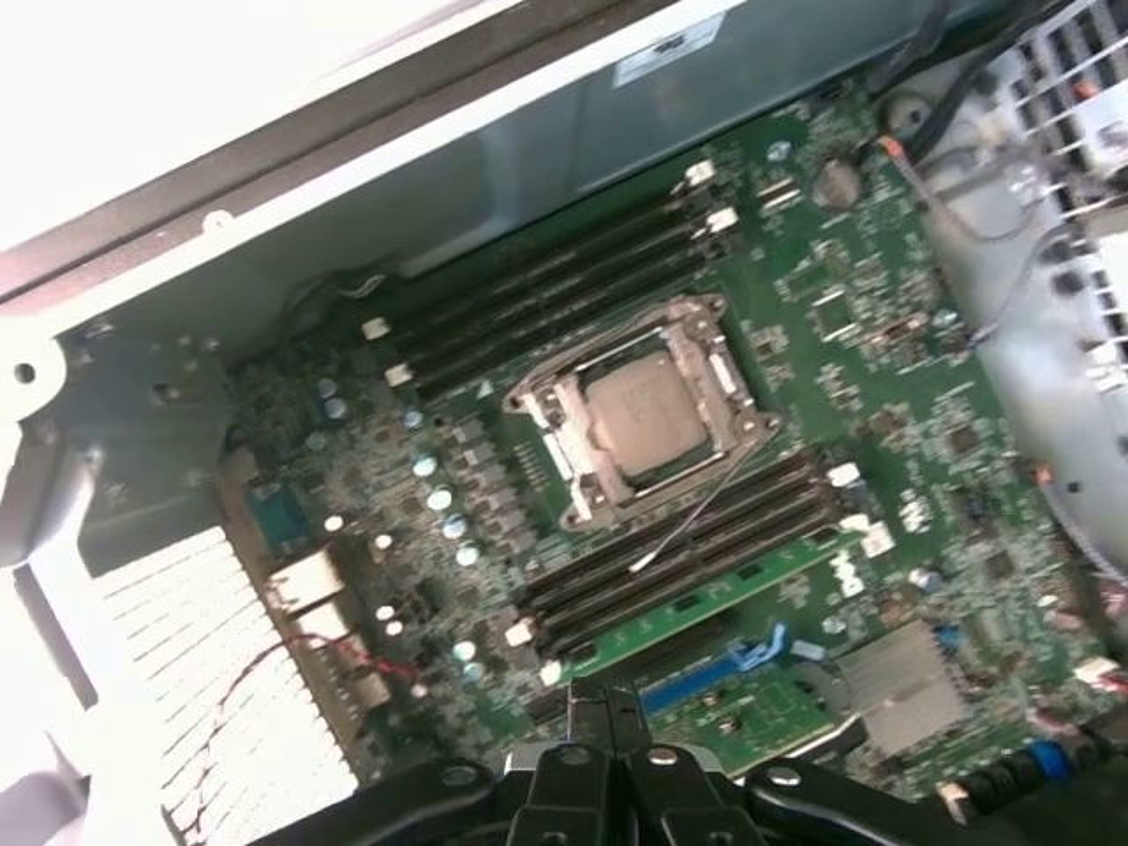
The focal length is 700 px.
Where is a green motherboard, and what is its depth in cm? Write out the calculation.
Location: (727, 339)
Edge pixels: (382, 656), (991, 390)
Size in the image = sqrt((991 - 382)^2 + (656 - 390)^2) = 665 px
True size: about 28.6 cm
Distance from the camera = focal length * true size / size in the image = 700 * 28.6 / 665 = 30.1 cm
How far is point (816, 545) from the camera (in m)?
0.279
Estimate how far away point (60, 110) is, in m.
0.294
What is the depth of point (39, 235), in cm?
13.9
